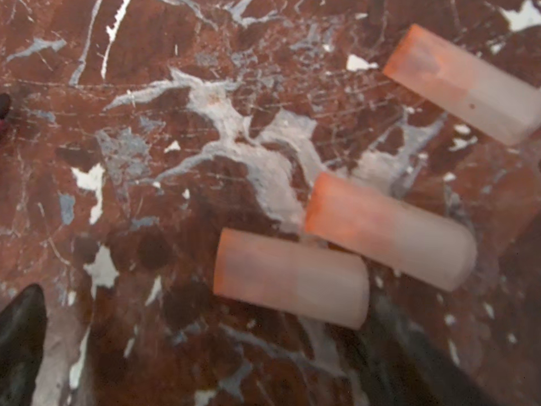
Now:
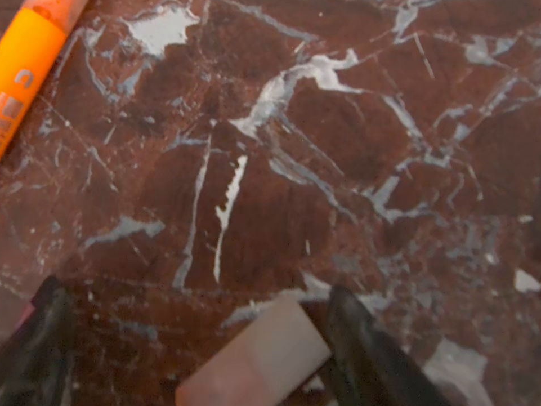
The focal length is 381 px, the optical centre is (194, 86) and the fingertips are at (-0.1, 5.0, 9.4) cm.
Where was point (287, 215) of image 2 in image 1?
[162, 28]
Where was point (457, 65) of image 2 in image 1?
out of view
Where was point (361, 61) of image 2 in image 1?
out of view
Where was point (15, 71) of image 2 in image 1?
out of view
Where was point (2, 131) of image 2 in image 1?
out of view
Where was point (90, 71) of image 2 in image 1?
out of view
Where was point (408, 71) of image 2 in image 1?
out of view
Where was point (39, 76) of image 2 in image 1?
out of view
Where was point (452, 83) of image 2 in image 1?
out of view
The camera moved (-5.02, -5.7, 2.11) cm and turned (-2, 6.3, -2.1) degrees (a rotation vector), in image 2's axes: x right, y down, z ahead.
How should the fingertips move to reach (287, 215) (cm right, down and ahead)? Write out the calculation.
Same point in image 1: (162, 28)
Lens distortion: small
With the camera's turn undone = (162, 28) rotated by (2, -6.3, 2.1) degrees = (121, 11)
Disparity in y = 11 - 215 = -204 px
Pixels from centre = 11 - 86 = -75 px
Depth = (focal length * move down - pixels from centre * move ahead) / disparity = (381 * (-5.7) - (-75) * 2.11) / (-204) = (-2171.7 - (-158.25)) / (-204) = -2013.45 / (-204) = 9.9 cm
Right of the camera: about 2.4 cm
Down from the camera: about 3.1 cm
From the fingertips = (right, down, depth) - fingertips = (2.4, 3.1, 9.9) - (-0.1, 5.0, 9.4) = (2.5, -1.9, 0.5) cm
Between the fingers? maybe
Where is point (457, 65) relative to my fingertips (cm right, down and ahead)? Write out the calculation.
Same point in image 1: out of view, so can't triangulate
Estimated depth: about 11.5 cm
Right of the camera = (x - centre x) * depth / focal length = (457 - 194) * 11.5 / 381 = 7.9 cm
Down from the camera = (y - centre y) * depth / focal length = (65 - 86) * 11.5 / 381 = -0.6 cm
From the fingertips = (right, down, depth) - fingertips = (7.9, -0.6, 11.5) - (-0.1, 5.0, 9.4) = (8.0, -5.6, 2.1) cm
Between the fingers? no
